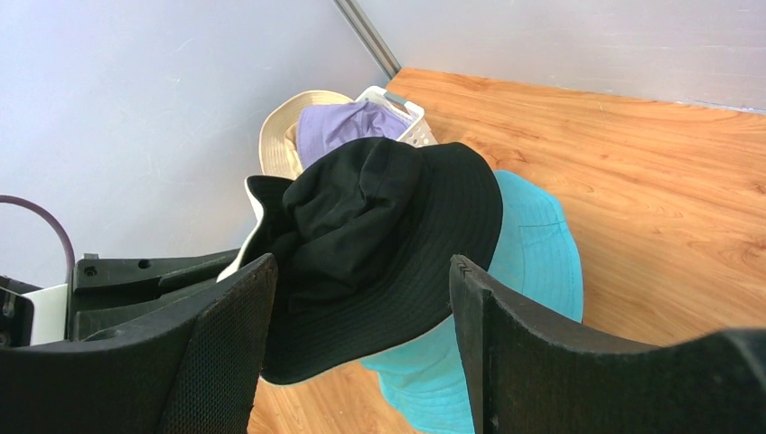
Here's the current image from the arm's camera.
Which sideways move, left or right, gets the gripper away from the teal hat near (536, 267)? Return JSON.
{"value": "left"}
Along the horizontal axis, does the gripper sit right of the black hat near (392, 207)? Return JSON.
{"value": false}
Would advancing the gripper 0.12 m along its pointing direction carry the fingertips beyond the point level with the black hat near (392, 207)? Return JSON.
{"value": true}
